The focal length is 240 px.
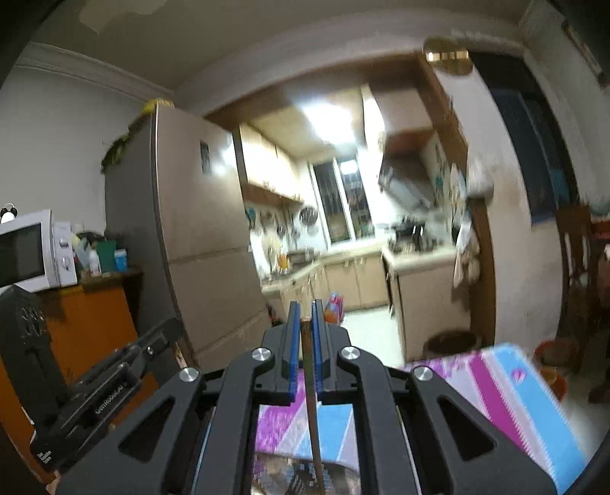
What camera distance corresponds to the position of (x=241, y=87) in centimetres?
130.1

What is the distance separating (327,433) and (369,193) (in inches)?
132.02

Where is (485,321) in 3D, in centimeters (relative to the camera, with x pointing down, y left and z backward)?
(43.7, -112.7, -110.8)

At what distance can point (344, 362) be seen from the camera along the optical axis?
7.6cm

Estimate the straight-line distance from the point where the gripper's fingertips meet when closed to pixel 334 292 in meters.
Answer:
3.00

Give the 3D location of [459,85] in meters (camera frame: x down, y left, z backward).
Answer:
(-1.033, -0.945, -0.927)

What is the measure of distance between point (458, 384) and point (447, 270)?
1171mm

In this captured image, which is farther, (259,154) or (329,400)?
(259,154)

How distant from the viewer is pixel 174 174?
0.80m

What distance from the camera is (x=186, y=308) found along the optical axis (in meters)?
0.76

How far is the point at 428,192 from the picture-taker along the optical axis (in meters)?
1.88

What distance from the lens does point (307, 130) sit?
8.189 ft

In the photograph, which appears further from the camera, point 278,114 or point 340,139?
point 340,139

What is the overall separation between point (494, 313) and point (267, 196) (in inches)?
93.29

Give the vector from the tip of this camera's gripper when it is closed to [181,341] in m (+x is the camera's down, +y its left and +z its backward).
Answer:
(0.308, 0.483, -0.632)

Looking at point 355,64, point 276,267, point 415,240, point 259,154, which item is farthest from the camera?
point 276,267

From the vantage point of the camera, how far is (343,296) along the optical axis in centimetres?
304.7

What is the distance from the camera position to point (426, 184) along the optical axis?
1.88 m

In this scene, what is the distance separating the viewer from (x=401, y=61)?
1032 millimetres

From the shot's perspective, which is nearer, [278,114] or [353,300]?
[278,114]

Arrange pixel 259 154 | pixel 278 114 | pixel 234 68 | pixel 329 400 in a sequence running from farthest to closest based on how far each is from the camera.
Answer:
pixel 259 154 → pixel 278 114 → pixel 234 68 → pixel 329 400

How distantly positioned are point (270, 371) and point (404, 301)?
5.082 feet

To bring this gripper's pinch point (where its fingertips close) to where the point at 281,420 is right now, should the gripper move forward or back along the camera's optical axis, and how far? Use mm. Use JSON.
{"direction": "forward", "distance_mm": 262}

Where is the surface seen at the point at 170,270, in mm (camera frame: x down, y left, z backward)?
(68, 486, -729)

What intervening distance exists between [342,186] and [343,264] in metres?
1.25

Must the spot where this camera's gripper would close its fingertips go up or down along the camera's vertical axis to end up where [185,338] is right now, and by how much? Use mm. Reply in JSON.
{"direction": "down", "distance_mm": 288}

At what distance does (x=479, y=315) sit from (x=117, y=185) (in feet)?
7.39
